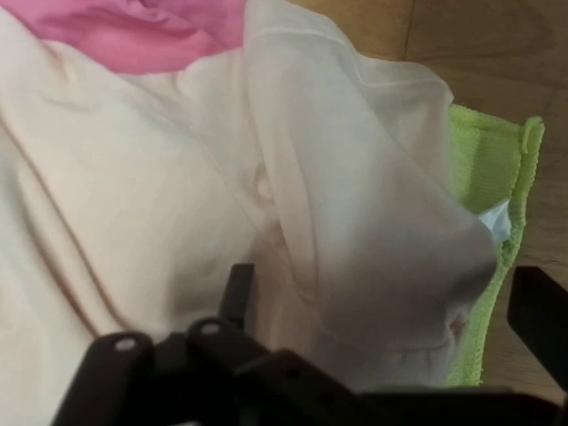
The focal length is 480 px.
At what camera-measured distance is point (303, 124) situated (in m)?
0.167

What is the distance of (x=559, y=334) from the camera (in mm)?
129

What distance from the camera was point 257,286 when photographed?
16.7 centimetres

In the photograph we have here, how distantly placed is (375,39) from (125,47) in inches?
4.32

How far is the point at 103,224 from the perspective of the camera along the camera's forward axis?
0.507 feet

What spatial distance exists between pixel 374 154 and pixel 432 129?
3.9cm

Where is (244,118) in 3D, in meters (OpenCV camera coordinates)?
(-0.014, -0.034, 0.171)

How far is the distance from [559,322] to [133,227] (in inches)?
5.07

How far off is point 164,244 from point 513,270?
0.561 feet

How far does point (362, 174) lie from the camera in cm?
16.2

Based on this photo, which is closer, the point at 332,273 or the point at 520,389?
the point at 332,273

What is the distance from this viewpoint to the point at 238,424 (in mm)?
98

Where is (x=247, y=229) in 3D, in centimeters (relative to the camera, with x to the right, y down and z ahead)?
(-1.2, 0.6, 16.4)

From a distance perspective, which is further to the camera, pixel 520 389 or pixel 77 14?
pixel 520 389

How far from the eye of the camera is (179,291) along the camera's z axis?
15.6cm

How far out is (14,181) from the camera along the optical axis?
153 millimetres

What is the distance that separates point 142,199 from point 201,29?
0.087 metres

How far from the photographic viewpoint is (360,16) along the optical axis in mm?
219

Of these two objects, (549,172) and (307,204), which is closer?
(307,204)

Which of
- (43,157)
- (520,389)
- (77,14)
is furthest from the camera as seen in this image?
(520,389)

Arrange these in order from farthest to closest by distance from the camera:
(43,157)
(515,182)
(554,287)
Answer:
(515,182) → (43,157) → (554,287)

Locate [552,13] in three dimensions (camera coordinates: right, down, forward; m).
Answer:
(0.128, -0.095, 0.224)

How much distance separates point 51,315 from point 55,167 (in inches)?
1.85
